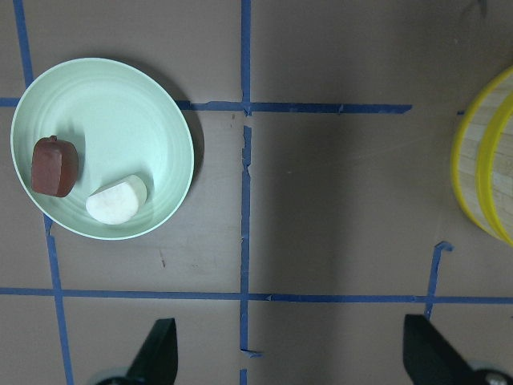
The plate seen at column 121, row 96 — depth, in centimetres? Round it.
41
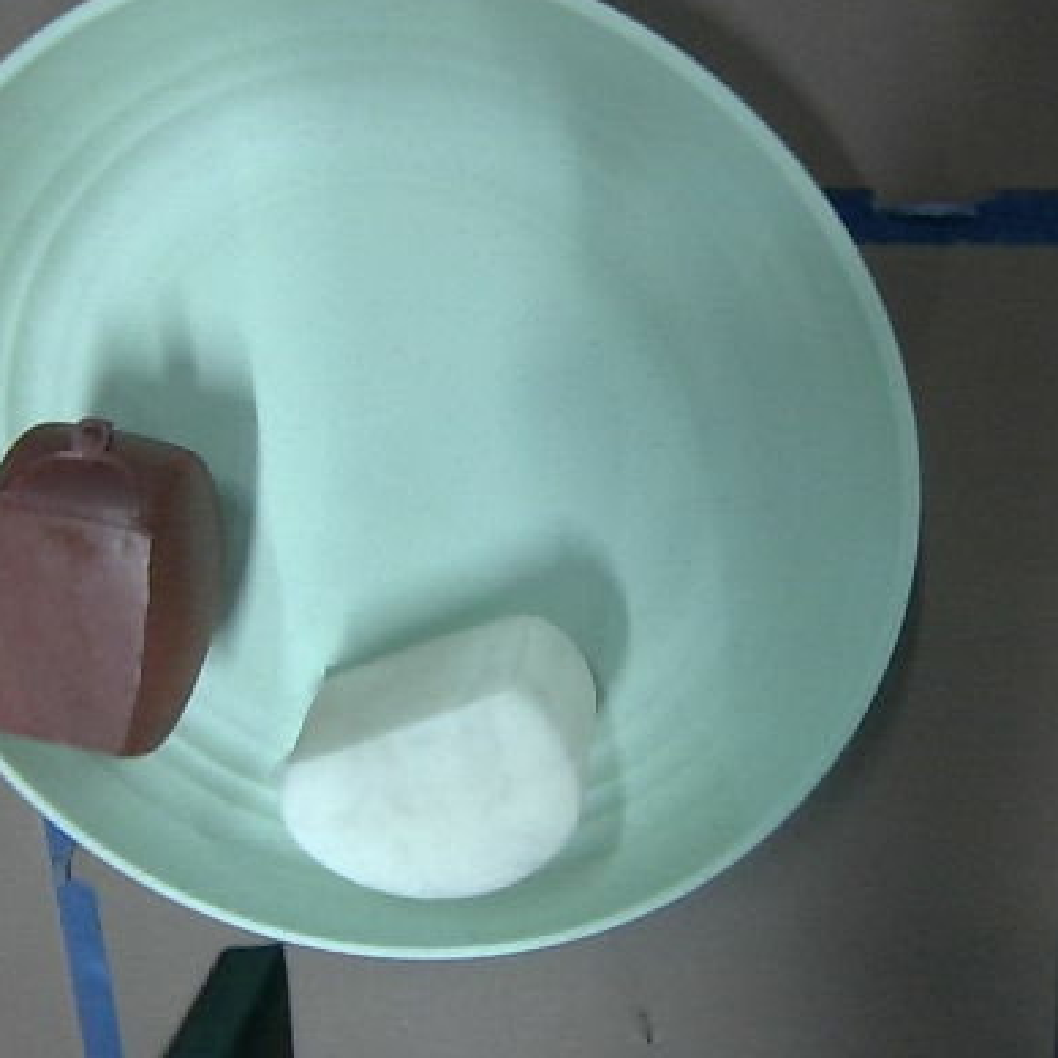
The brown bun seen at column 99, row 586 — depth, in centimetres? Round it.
22
